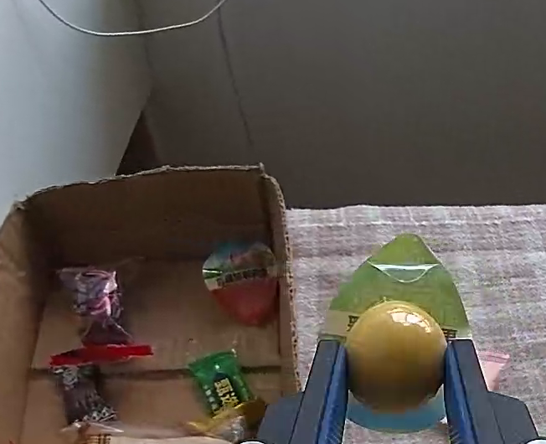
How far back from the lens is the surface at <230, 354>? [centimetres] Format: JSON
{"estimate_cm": 26.7}
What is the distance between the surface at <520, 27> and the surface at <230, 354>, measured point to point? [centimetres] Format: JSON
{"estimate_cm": 58.0}
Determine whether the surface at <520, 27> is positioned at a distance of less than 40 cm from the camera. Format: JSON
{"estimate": false}
